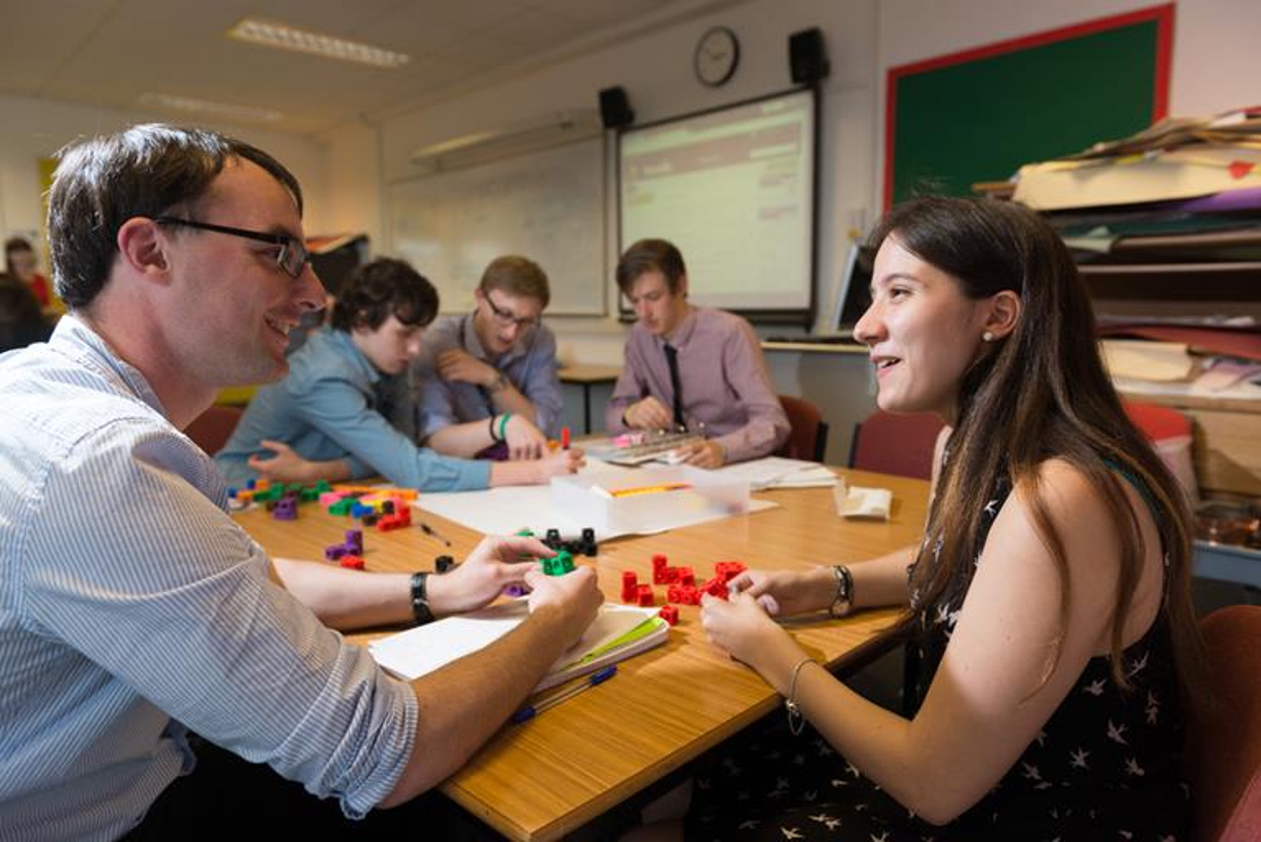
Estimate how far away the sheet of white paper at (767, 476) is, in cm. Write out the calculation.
Edges: (720, 475), (829, 468)
Physical size across the view ~ 31.4 cm
Size in pixels = sqrt((829 - 720)**2 + (475 - 468)**2) = 109 px
Focal length ~ 790 px
Depth = focal length * physical size / size in pixels = 790 * 31.4 / 109 = 227.6 cm
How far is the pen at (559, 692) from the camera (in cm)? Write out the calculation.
Edges: (512, 718), (618, 666)
Physical size across the view ~ 14.6 cm
Size in pixels = sqrt((618 - 512)**2 + (718 - 666)**2) = 118 px
Depth = focal length * physical size / size in pixels = 790 * 14.6 / 118 = 97.7 cm
